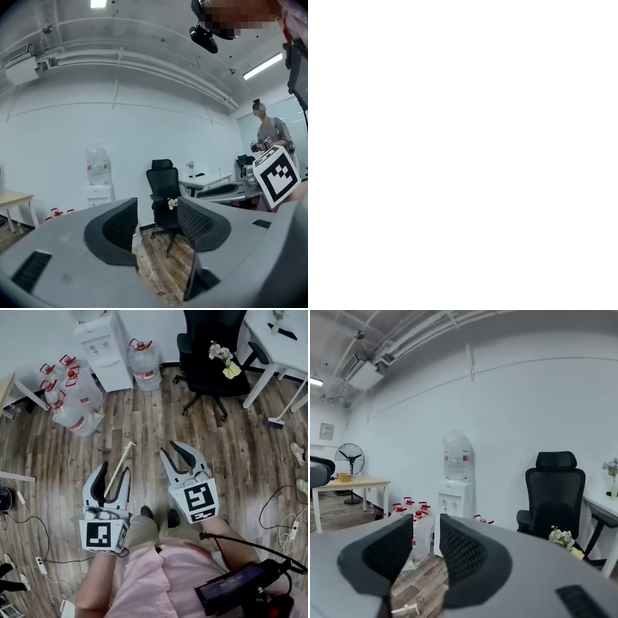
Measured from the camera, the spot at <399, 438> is 1.75 metres away.
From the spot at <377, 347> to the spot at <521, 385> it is 2.43 metres.
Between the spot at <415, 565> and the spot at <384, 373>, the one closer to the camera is the spot at <415, 565>.
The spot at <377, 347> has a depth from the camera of 1.25 metres.
